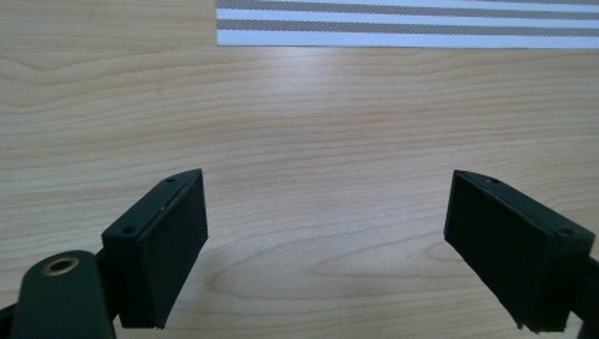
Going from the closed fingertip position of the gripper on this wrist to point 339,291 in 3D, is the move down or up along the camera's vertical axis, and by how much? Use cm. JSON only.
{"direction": "down", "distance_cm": 4.0}

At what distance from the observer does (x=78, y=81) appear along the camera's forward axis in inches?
6.16

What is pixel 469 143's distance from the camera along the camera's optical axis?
0.553 ft

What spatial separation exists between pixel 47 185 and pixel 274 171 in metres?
0.095

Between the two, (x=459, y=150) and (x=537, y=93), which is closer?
(x=459, y=150)

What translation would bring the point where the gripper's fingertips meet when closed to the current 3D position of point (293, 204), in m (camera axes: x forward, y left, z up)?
(0.023, 0.012, -0.008)

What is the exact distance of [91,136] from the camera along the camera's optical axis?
141mm

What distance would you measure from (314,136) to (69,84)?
0.418 ft

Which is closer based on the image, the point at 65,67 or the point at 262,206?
the point at 262,206

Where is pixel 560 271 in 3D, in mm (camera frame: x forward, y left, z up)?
(63, -54, -21)

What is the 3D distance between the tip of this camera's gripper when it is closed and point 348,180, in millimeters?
36

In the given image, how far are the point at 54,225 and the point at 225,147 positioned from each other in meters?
0.074

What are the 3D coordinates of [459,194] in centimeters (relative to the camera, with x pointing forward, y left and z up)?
(9.1, -4.8, -0.7)

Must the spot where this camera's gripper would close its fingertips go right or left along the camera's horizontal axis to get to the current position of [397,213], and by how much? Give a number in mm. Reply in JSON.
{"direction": "right", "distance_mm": 35}

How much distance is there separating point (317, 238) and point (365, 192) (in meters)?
0.033

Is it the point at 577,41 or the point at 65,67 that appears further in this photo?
the point at 577,41

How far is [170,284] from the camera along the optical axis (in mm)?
74

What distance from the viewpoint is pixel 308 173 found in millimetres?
146

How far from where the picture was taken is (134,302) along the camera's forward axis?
0.066m

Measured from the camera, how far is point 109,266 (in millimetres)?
64

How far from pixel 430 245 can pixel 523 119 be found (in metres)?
0.113

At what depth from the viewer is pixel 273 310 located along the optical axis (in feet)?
0.372

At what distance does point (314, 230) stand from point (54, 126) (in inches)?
5.08

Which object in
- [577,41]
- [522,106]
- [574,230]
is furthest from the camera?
[577,41]

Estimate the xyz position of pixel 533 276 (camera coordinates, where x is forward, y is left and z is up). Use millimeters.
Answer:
(66, -51, -23)

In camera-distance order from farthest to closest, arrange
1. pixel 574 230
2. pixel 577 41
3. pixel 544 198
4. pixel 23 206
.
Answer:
pixel 577 41
pixel 544 198
pixel 23 206
pixel 574 230

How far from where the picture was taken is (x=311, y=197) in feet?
0.457
